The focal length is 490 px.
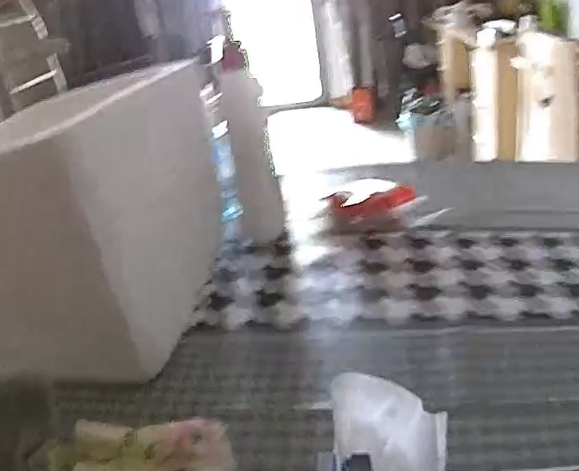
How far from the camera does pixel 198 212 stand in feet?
1.157

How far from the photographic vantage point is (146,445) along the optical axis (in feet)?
0.630

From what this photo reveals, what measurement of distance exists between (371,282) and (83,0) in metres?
4.197

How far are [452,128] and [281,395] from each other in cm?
246.1

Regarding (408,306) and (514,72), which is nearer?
(408,306)

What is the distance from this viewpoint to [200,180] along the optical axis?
0.356 meters

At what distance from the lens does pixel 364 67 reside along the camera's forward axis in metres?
3.514

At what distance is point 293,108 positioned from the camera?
398.4 cm

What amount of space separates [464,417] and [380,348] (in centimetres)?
7.1

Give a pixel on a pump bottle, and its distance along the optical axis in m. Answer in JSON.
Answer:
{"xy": [252, 166], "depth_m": 0.380}

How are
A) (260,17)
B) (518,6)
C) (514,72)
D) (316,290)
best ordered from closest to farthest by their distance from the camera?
(316,290), (514,72), (518,6), (260,17)

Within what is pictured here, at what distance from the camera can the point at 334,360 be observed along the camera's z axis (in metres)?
0.274

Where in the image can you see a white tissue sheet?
(386, 429)

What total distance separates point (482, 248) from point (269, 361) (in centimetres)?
18.7

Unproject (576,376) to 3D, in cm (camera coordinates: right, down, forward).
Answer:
(15.8, 7.2, 22.8)

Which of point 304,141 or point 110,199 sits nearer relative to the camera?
point 110,199

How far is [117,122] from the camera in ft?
0.819

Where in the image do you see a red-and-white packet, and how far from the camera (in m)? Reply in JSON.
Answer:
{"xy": [368, 201], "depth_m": 0.399}

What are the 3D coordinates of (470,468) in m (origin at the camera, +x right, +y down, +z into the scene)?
(0.082, 0.103, 0.192)

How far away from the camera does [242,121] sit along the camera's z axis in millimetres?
366
